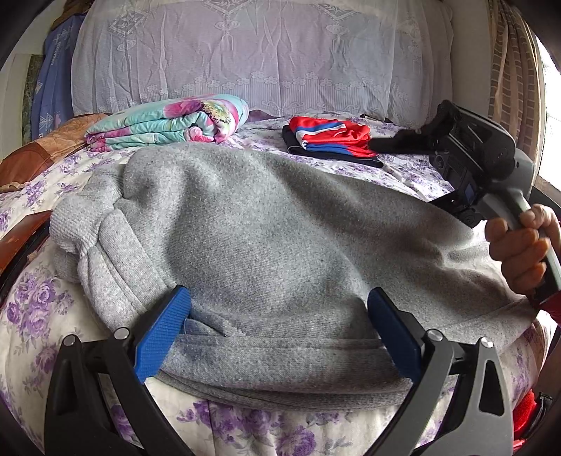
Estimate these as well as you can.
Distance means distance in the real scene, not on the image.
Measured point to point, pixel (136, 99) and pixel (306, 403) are 107.5 cm apart.
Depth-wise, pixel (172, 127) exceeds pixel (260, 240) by 30.1 cm.
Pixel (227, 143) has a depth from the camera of 44.5 cm.
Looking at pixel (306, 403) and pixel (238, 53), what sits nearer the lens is pixel (306, 403).
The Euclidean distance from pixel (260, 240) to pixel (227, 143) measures 39.4 cm.
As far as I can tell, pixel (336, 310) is 10.2 cm from the camera.
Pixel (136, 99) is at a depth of 65.4 cm.
